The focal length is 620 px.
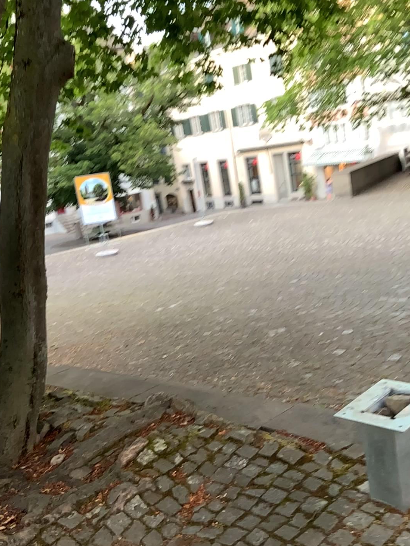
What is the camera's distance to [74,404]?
3.85 meters

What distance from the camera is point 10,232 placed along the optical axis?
10.7ft

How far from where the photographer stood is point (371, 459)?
2.43 m

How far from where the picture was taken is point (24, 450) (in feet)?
10.8

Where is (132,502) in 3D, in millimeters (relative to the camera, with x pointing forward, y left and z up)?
(2700, 319, -1012)

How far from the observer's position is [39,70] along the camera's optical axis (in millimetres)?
3159

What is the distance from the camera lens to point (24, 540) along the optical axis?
2.55 metres

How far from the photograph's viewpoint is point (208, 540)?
7.86 feet

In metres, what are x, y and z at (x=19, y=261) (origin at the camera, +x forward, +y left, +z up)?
(3.27, 0.97, 0.06)

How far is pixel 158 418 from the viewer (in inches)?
134

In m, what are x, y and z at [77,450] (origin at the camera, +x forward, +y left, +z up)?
(3.21, 0.66, -0.92)

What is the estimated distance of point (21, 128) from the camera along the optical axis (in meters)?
3.24

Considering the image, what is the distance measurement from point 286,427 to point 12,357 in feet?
4.92
